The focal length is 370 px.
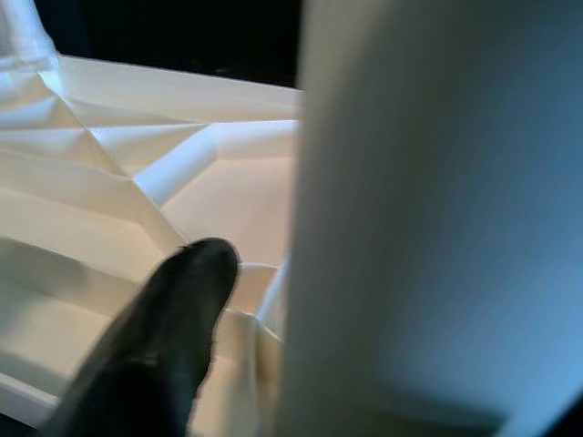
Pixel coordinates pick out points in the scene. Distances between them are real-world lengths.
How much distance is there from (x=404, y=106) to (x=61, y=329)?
0.541ft

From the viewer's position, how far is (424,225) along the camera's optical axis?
0.052 metres

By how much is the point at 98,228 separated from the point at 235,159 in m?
0.112

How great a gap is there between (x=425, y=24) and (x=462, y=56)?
0.035 feet

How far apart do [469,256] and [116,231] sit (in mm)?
200

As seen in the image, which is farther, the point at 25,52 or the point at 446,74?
the point at 25,52

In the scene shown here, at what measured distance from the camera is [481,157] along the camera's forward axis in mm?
46

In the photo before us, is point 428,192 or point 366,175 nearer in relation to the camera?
point 428,192

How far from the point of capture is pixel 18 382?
4.99 inches

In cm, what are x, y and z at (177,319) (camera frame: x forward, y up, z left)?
(6.6, -1.9, 2.0)

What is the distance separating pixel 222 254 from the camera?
0.279 ft

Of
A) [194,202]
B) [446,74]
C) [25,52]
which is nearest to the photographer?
[446,74]

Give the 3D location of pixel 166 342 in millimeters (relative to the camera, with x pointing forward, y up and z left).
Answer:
(62, -22, 21)

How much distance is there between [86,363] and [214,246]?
35 millimetres

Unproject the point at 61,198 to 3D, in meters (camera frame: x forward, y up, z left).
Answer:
(0.231, 0.009, 0.143)

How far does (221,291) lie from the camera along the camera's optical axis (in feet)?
0.277

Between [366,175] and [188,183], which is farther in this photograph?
[188,183]

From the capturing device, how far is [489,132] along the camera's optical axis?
43mm

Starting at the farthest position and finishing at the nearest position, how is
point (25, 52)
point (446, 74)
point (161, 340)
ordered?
point (25, 52), point (161, 340), point (446, 74)

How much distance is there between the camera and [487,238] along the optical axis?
5.1 cm

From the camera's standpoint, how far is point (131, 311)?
6.5 centimetres

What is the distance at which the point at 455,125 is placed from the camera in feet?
0.139

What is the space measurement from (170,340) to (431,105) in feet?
0.177
